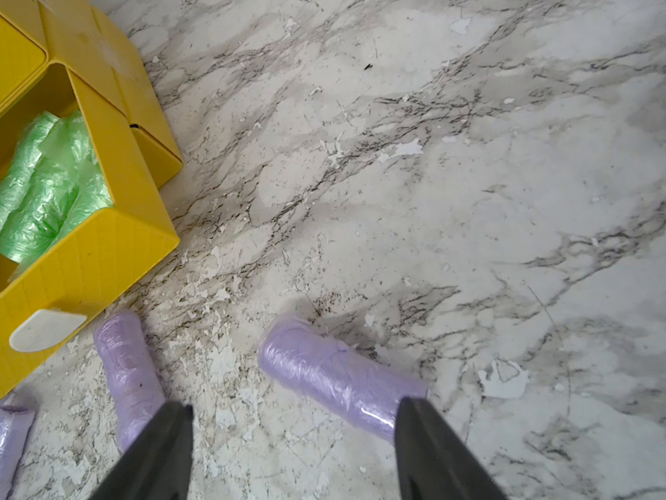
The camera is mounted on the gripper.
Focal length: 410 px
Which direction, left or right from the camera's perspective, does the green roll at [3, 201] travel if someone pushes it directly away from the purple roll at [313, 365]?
left
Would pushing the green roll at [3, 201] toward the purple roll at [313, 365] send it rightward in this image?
yes
